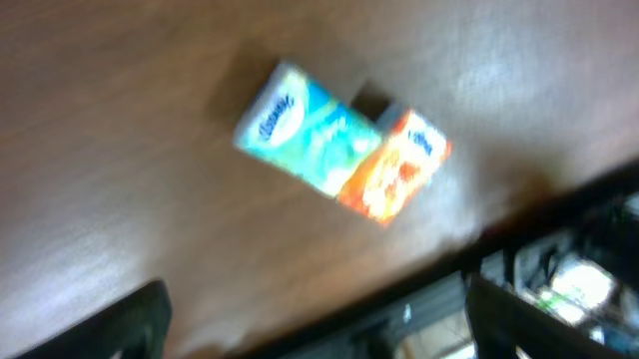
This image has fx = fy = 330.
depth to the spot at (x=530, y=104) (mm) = 256
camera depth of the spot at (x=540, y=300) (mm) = 356
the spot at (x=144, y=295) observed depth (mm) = 82
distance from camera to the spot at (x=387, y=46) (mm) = 204
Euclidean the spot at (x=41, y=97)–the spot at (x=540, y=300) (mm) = 468
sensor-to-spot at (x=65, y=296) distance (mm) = 231
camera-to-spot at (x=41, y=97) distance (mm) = 169
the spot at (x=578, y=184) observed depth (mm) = 319
